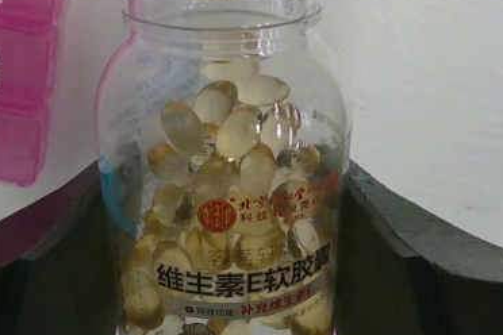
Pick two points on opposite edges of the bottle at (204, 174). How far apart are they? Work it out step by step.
Physical span ≈ 4.8 cm
Edges: (102, 174), (344, 174)
Span in pixels = 344 − 102 = 242 px
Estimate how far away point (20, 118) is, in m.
0.18
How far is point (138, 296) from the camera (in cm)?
10.2
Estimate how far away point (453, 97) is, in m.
0.20
